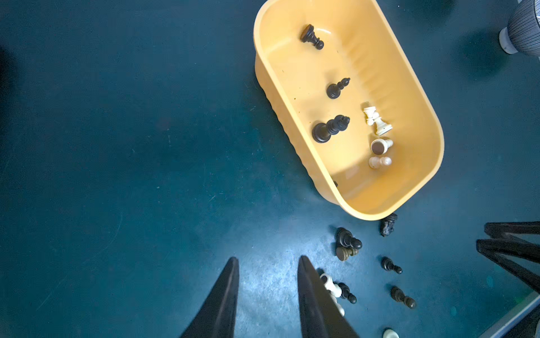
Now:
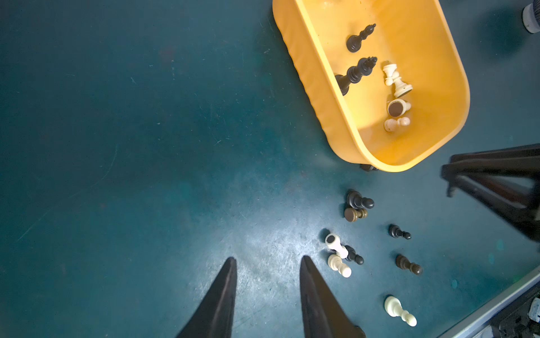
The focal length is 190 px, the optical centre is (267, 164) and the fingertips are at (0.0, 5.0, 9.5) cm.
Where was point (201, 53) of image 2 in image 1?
[193, 119]
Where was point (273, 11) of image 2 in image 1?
[255, 74]
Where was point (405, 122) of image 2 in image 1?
[387, 162]
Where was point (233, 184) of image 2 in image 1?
[228, 235]
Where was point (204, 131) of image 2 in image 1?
[199, 189]
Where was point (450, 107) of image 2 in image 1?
[426, 148]
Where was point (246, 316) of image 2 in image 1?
out of view
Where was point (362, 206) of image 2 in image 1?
[351, 246]
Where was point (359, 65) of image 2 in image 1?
[335, 121]
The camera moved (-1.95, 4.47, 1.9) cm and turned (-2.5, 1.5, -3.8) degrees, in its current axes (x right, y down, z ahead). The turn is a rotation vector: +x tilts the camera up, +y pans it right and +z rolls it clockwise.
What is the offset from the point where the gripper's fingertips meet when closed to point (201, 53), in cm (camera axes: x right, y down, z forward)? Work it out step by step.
Match in image 1: (193, 119)
Lens distortion: small, but non-square pixels can throw off triangulation
Estimated depth ≈ 20.2 cm
Right of the camera ≈ -7.1 cm
Down from the camera ≈ -11.0 cm
From the fingertips = (right, down, depth) - fingertips = (-7.1, -11.0, 20.2) - (0.0, 5.0, 9.5) = (-7.1, -16.0, 10.7) cm
Between the fingers? no
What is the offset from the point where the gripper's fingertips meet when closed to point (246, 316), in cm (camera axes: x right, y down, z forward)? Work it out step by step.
Match in image 1: out of view, so can't triangulate
Estimated depth ≈ 20.0 cm
Right of the camera ≈ -2.3 cm
Down from the camera ≈ 15.0 cm
From the fingertips = (right, down, depth) - fingertips = (-2.3, 15.0, 20.0) - (0.0, 5.0, 9.5) = (-2.3, 10.0, 10.5) cm
Between the fingers? no
